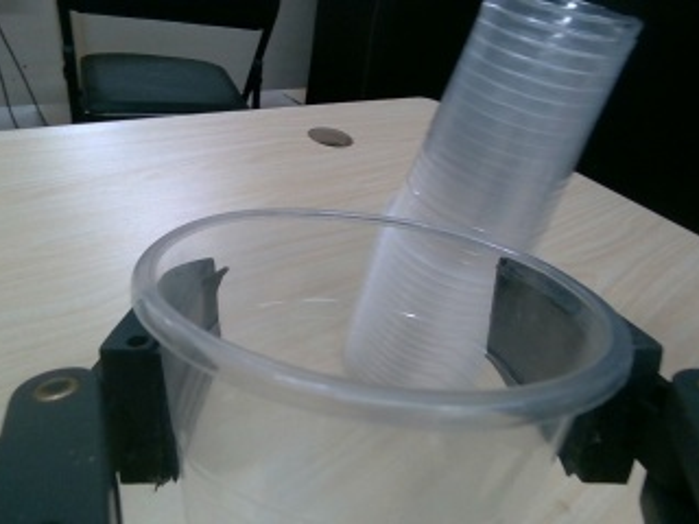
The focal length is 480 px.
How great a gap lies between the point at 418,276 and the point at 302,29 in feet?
5.882

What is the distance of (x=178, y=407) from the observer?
70 millimetres

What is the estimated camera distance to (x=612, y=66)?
16.0 cm

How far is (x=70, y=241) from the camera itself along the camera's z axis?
0.933 feet

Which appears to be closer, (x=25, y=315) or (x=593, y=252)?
(x=25, y=315)

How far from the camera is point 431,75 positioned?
4.417 feet

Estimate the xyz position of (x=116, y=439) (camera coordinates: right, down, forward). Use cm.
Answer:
(-3.7, 2.8, 7.2)

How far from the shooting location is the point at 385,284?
0.542ft

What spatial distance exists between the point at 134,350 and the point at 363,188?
1.215 feet

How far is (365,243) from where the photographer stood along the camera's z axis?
0.162 meters

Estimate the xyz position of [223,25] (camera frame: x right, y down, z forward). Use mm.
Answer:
(-280, -525, 1026)

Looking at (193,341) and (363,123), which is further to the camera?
(363,123)

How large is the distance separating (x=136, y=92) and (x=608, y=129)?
99.2 cm

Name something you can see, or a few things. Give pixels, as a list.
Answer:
- single clear cup (368,361)

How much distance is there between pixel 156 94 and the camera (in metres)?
1.072

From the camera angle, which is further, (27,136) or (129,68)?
(129,68)

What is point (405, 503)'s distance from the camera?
0.210 feet

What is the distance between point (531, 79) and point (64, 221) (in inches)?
11.25
